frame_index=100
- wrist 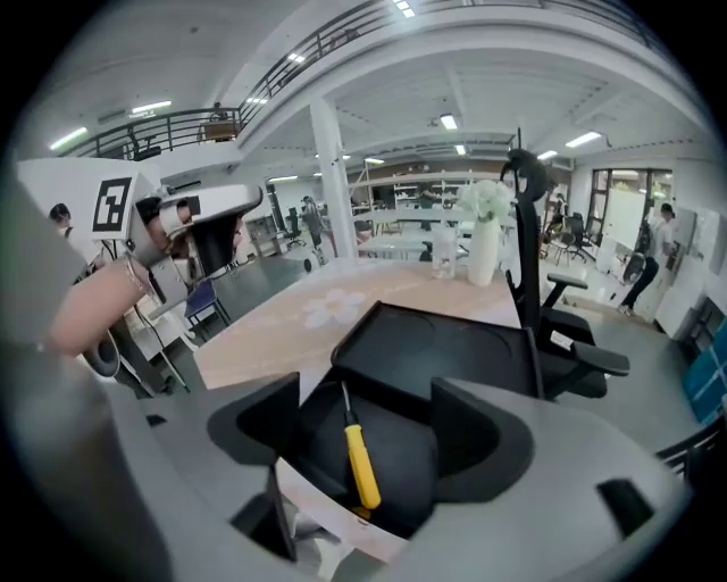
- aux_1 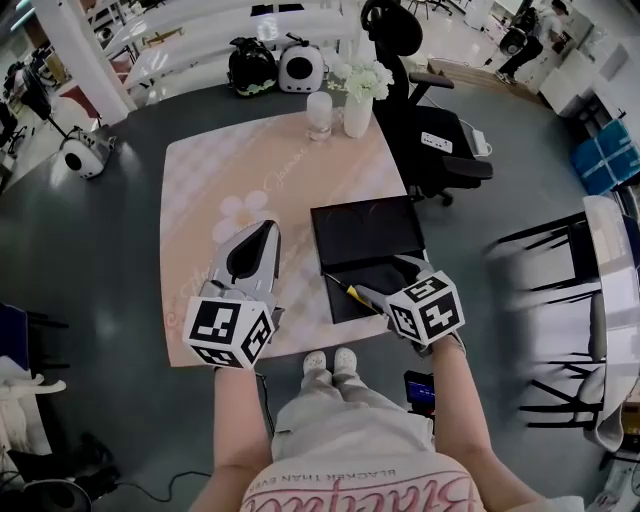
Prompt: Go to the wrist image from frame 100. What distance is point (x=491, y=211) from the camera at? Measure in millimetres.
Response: 322

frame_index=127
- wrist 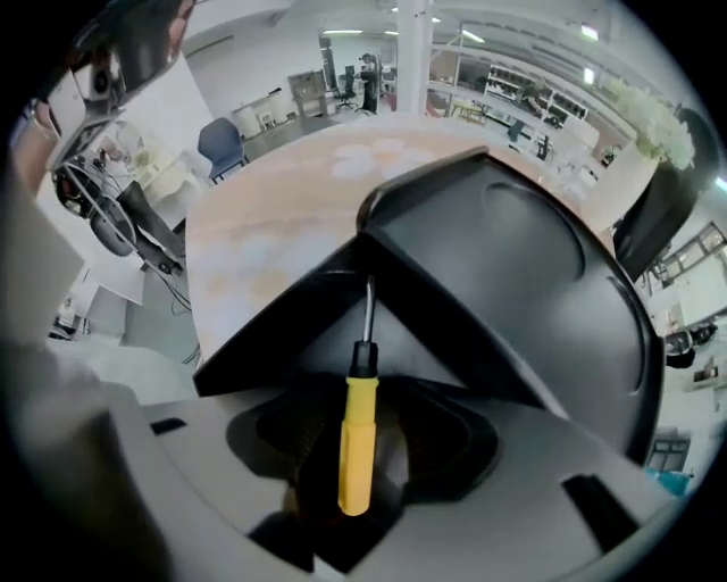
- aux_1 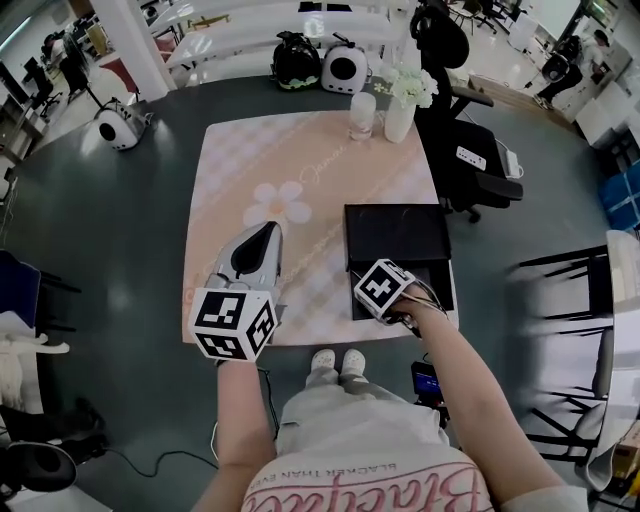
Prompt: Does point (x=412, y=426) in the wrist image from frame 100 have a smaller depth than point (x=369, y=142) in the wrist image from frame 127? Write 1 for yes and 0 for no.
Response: 1

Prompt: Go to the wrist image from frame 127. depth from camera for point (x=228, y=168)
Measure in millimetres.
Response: 1063

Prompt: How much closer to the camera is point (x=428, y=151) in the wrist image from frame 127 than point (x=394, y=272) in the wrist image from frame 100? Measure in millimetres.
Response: 358

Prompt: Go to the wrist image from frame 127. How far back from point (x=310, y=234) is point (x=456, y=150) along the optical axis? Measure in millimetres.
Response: 84

